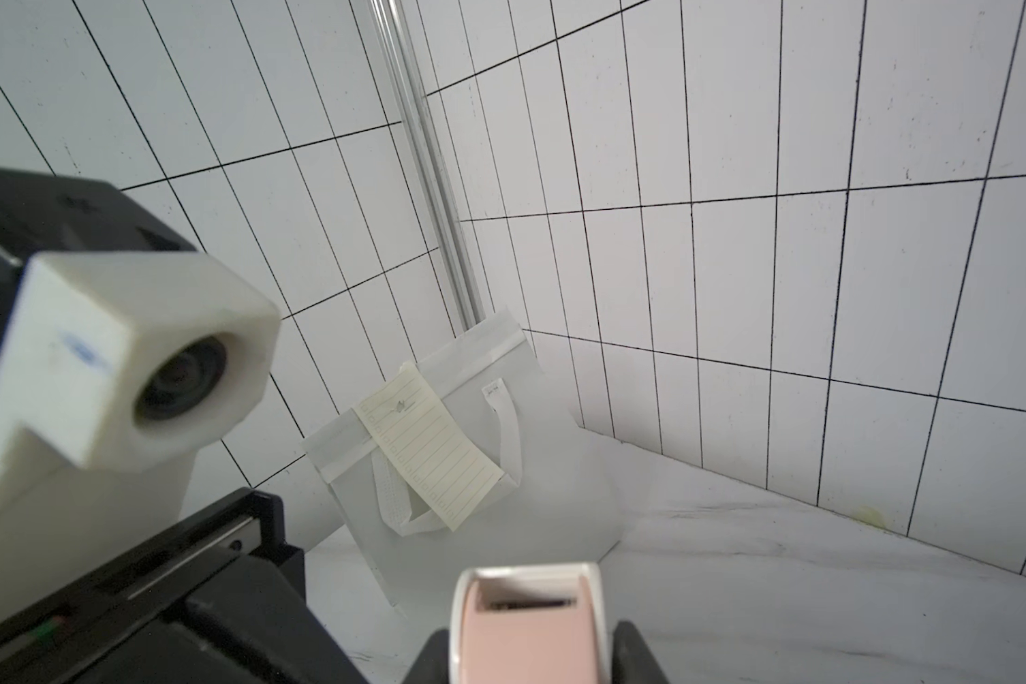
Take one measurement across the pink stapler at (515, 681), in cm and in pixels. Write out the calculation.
Actual size ≈ 2.8 cm
Opposite edges: (448, 683), (611, 680)
Apparent size = √((611 - 448)² + (683 - 680)²) = 163 px
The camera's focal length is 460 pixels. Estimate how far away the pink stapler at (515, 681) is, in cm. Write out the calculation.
Depth = focal length × actual size / apparent size = 460 × 2.8 / 163 = 7.9 cm
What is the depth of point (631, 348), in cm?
58.7
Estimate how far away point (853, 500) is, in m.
0.47
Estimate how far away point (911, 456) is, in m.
0.41
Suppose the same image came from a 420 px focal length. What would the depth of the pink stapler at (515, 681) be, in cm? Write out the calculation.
Depth = focal length × actual size / apparent size = 420 × 2.8 / 163 = 7.2 cm
